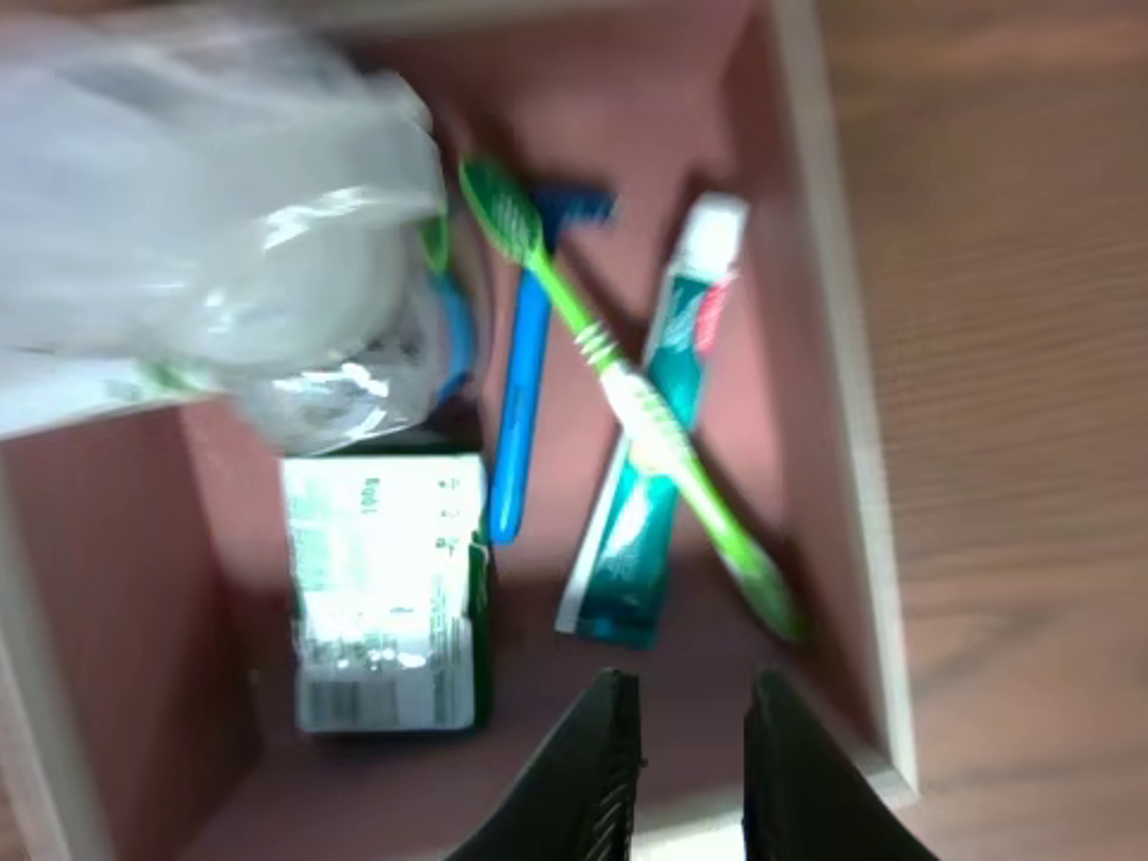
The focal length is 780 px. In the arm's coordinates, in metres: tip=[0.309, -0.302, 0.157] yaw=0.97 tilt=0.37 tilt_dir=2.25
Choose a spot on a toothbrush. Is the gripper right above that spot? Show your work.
Toothbrush: at (493, 194)
Where the gripper would land: (615, 490)
Gap right in the image ≈ -0.036 m
Gap up in the image ≈ 0.087 m
Image right, in the arm's axes = (cos(yaw), sin(yaw)) = (cos(0.97), sin(0.97)) = (0.565, 0.825)
Image up, in the arm's axes = (-sin(yaw), cos(yaw)) = (-0.825, 0.565)
Move = gap right · image right + gap up · image up = -0.036 · (0.565, 0.825) + 0.087 · (-0.825, 0.565) = (-0.092, 0.019) m
Goal = tip + move = (0.309, -0.302) + (-0.092, 0.019) = (0.217, -0.283) m
Length of the move = √((-0.092)² + 0.019²) = 0.094 m
Lined up (within 0.02 m)? 0.094 ≥ 0.02, so no
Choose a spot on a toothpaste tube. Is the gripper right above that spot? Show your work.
Toothpaste tube: at (615, 587)
Where the gripper would land: (615, 490)
Gap right in the image ≈ 0.000 m
Gap up in the image ≈ -0.033 m
Image right, in the arm's axes = (cos(yaw), sin(yaw)) = (cos(0.97), sin(0.97)) = (0.565, 0.825)
Image up, in the arm's axes = (-sin(yaw), cos(yaw)) = (-0.825, 0.565)
Move = gap right · image right + gap up · image up = 0.000 · (0.565, 0.825) + (-0.033) · (-0.825, 0.565) = (0.027, -0.019) m
Goal = tip + move = (0.309, -0.302) + (0.027, -0.019) = (0.336, -0.321) m
Length of the move = √(0.027² + (-0.019)²) = 0.033 m
Lined up (within 0.02 m)? 0.033 ≥ 0.02, so no
